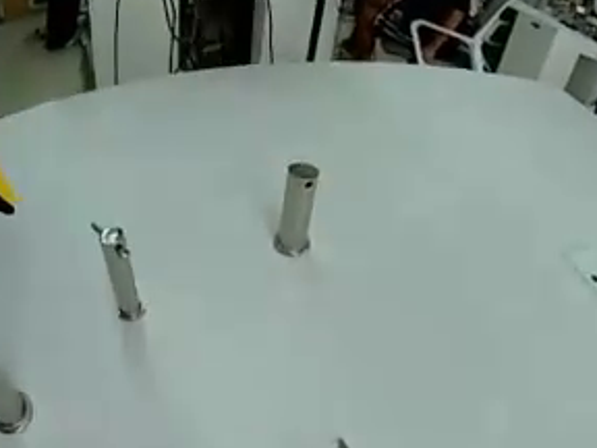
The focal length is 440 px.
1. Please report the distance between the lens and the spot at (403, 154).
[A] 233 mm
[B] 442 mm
[B]
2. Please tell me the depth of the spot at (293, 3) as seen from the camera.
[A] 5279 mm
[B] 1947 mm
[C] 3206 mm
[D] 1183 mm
[B]
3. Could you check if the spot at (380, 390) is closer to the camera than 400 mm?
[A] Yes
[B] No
[A]
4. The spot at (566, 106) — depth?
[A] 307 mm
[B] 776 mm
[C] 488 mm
[B]
